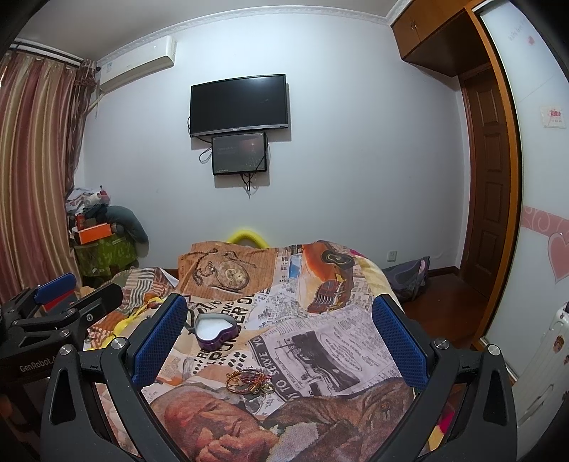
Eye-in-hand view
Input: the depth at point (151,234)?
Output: 1694 millimeters
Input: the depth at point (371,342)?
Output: 387 millimeters
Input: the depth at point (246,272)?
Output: 860 millimeters
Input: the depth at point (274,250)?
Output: 1099 millimeters
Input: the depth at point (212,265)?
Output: 812 millimeters
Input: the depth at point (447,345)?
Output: 61 millimeters
